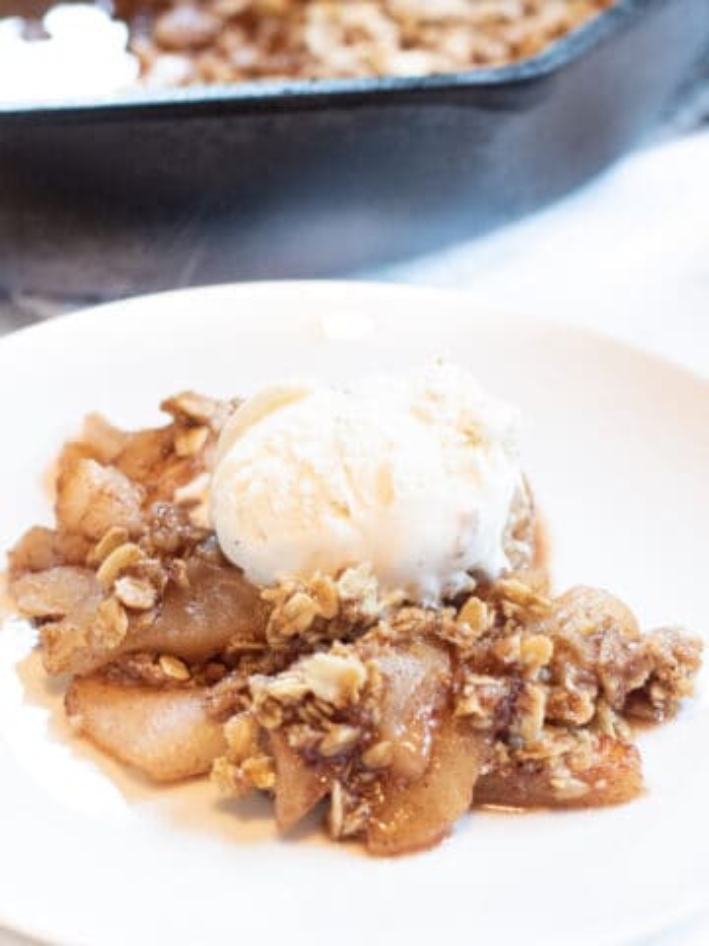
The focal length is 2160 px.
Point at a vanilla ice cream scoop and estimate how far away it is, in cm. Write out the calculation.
Location: (369, 479)
Endpoints: (211, 487), (518, 475)
Apparent size = sqrt((518 - 211)^2 + (487 - 475)^2) = 307 px
True size: about 6.0 cm
Distance from the camera = focal length * true size / apparent size = 2160 * 6.0 / 307 = 42.2 cm
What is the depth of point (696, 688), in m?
0.418
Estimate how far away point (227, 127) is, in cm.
53.8
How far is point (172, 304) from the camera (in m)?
0.506
